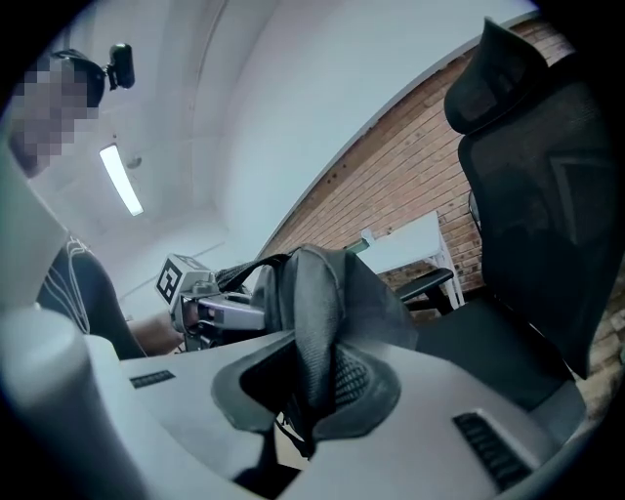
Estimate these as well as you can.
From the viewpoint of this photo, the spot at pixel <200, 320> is 7.1 in away.
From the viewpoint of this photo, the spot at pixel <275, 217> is 62.9 in away.
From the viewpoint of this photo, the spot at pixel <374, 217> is 41.2 in away.
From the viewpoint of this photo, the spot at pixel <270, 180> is 54.2 in away.
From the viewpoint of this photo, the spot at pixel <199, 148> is 60.9 in away.
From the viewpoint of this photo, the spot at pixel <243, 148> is 55.1 in away.
